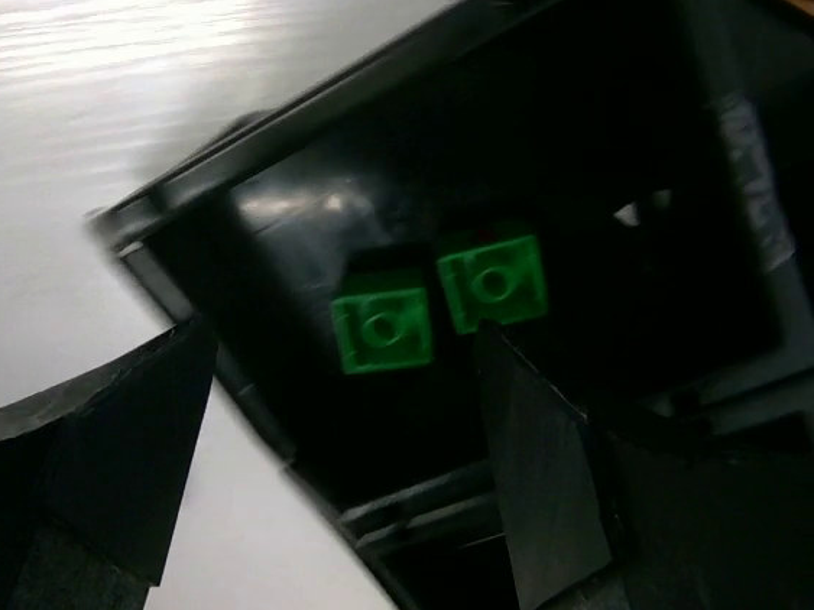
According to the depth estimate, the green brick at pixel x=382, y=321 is 8 inches from the camera.
